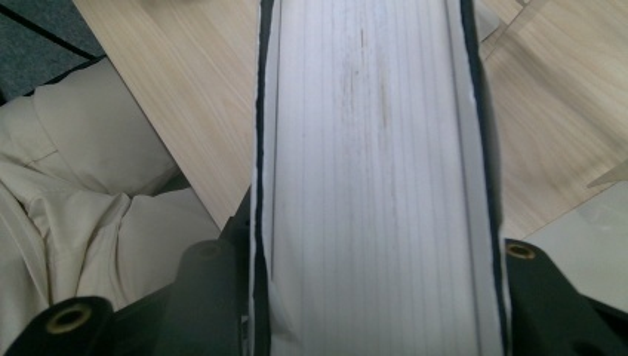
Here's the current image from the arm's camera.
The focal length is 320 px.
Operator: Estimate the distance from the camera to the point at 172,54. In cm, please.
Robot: 32.8
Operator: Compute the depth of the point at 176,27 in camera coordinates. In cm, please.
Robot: 33.3
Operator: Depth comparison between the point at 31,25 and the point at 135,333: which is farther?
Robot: point at 31,25
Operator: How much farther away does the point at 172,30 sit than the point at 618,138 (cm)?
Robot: 6.6
